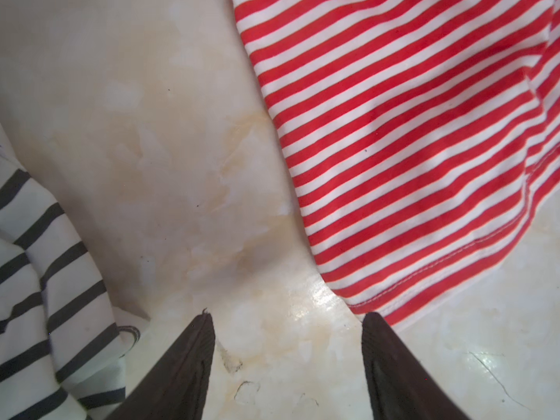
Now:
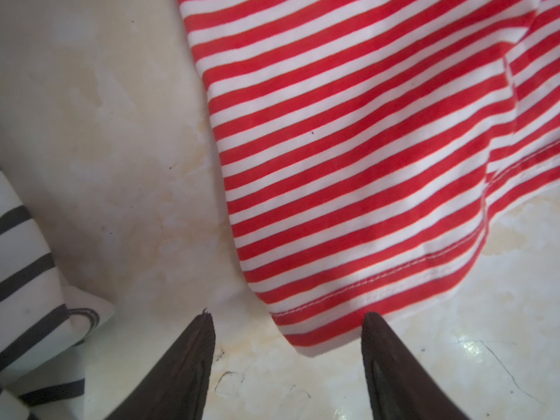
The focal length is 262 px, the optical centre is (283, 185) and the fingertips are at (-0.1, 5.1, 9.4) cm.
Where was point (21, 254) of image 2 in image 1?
[80, 281]
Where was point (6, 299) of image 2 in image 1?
[71, 319]
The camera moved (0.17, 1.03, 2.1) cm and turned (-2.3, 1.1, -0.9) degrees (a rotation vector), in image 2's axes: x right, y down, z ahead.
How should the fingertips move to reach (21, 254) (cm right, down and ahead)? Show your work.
Match in image 1: (80, 281)
Lens distortion: small
With the camera's turn undone = (80, 281) rotated by (2.3, -1.1, 0.9) degrees = (73, 267)
Parallax in x = 73 - 21 = 52 px
Pixels from centre = 73 - 283 = -210 px
Depth = (focal length * move right - pixels from centre * move ahead) / parallax = (262 * 0.17 - (-210) * 2.1) / 52 = (44.54 - (-441)) / 52 = 485.54 / 52 = 9.3 cm
Right of the camera: about -9.3 cm
Down from the camera: about 2.3 cm
Offset = (right, down, depth) - fingertips = (-9.3, 2.3, 9.3) - (-0.1, 5.1, 9.4) = (-9.2, -2.8, -0.1) cm
Is that point where the fingertips would close? no
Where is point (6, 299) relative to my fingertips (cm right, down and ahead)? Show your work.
Match in image 1: (71, 319)
Lens distortion: small
With the camera's turn undone = (71, 319) rotated by (2.3, -1.1, 0.9) degrees = (65, 305)
Parallax in x = 65 - 6 = 59 px
Pixels from centre = 65 - 283 = -218 px
Depth = (focal length * move right - pixels from centre * move ahead) / parallax = (262 * 0.17 - (-218) * 2.1) / 59 = (44.54 - (-457.8)) / 59 = 502.34 / 59 = 8.5 cm
Right of the camera: about -9.0 cm
Down from the camera: about 3.5 cm
Offset = (right, down, depth) - fingertips = (-9.0, 3.5, 8.5) - (-0.1, 5.1, 9.4) = (-8.9, -1.6, -0.9) cm
Is that point where the fingertips would close? no
